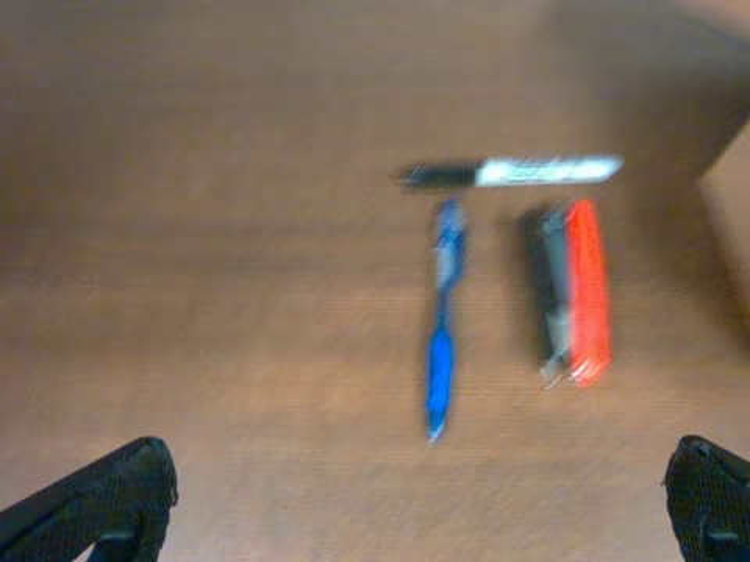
What's the distance between the gripper's fingertips and the marker at column 499, row 172, in cm? Round it.
About 25 centimeters.
I need the approach-axis distance from the fingertips to the blue pen at column 450, row 242. [cm] Round it.
Roughly 21 centimeters ahead of the tips.
If you want to line up with the blue pen at column 450, row 242, is it a left or a right move?
Right for the blue pen at column 450, row 242.
